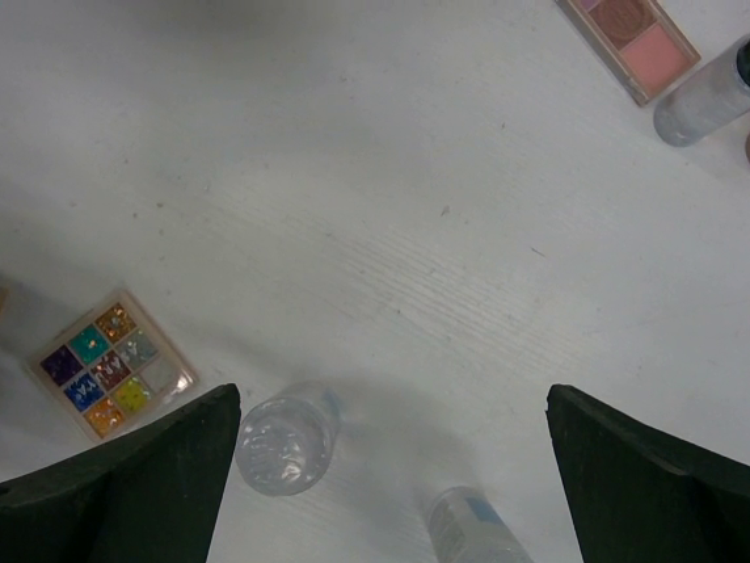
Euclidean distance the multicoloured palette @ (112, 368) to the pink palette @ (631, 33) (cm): 37.4
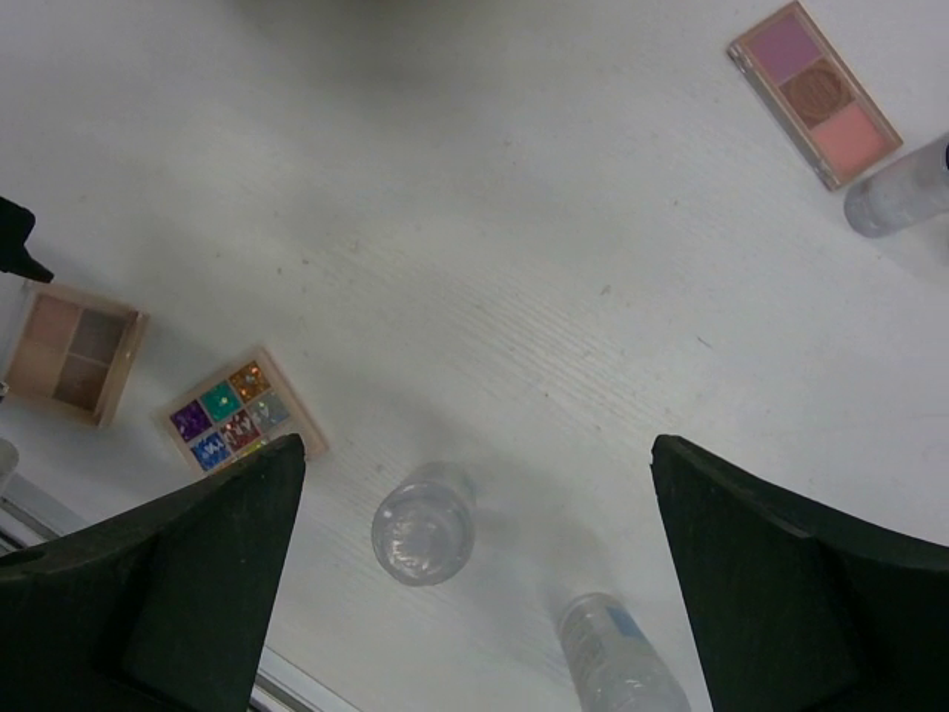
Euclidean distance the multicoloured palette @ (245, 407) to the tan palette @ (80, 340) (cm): 9.9
